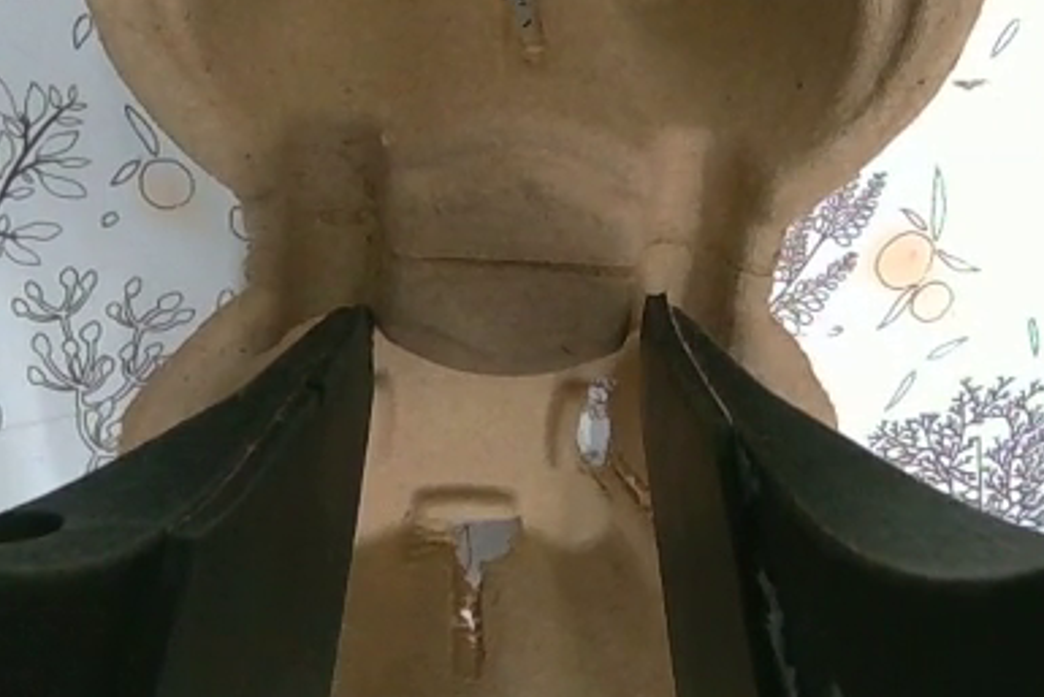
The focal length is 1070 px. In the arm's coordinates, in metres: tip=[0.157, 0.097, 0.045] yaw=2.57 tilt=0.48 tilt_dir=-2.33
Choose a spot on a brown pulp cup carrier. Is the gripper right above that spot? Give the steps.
Brown pulp cup carrier: pixel (470, 177)
Going straight down, the gripper lands at: (506, 327)
Offset right in the picture ≈ -0.005 m
Offset up in the picture ≈ 0.024 m
Picture right, in the arm's axes = (cos(yaw), sin(yaw)) = (cos(2.57), sin(2.57)) = (-0.841, 0.541)
Picture up, in the arm's axes = (-sin(yaw), cos(yaw)) = (-0.541, -0.841)
Move = offset right * picture right + offset up * picture up = -0.005 * (-0.841, 0.541) + 0.024 * (-0.541, -0.841) = (-0.009, -0.023) m
New position = tip + move = (0.157, 0.097) + (-0.009, -0.023) = (0.148, 0.074) m
Length of the move = sqrt((-0.009)^2 + (-0.023)^2) = 0.025 m
Lined up (within 0.02 m)? 0.025 >= 0.02, so no
